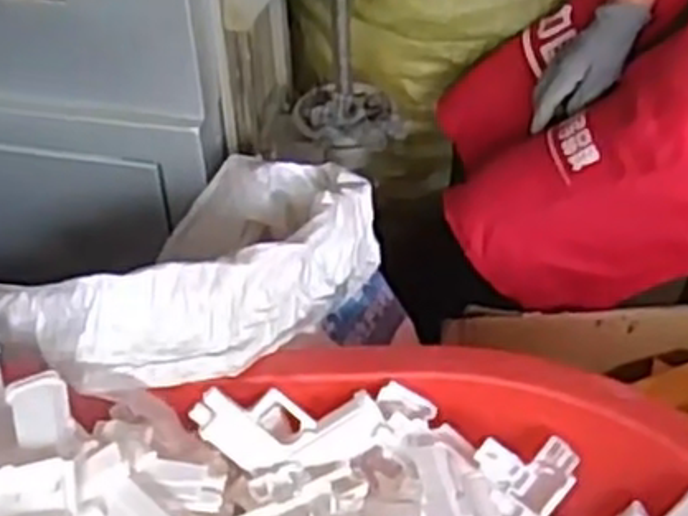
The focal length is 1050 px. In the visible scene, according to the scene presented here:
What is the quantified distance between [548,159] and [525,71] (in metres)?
0.157

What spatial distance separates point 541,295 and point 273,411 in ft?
1.290

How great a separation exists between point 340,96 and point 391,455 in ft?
1.485

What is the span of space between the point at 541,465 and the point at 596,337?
1.162 feet

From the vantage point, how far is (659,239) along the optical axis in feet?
3.419

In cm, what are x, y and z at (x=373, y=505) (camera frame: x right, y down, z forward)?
(2.2, 18.5, 79.2)

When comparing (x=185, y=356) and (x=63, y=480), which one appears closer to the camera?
(x=63, y=480)

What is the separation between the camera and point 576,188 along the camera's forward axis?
40.79 inches

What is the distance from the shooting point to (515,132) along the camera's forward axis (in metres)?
1.166

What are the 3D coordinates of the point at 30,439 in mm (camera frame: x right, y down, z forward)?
(-231, 133, 769)

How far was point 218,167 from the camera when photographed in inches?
42.85

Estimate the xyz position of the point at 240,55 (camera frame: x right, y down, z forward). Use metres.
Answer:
(-0.106, -0.207, 1.063)

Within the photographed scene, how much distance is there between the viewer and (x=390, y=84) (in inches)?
51.67

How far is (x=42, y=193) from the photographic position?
1.158m

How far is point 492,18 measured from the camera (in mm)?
1225

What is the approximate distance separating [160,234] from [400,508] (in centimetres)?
46.4

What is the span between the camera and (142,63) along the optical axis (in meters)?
1.000

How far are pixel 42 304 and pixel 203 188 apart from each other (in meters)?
0.261

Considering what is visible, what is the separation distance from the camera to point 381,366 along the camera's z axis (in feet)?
2.897
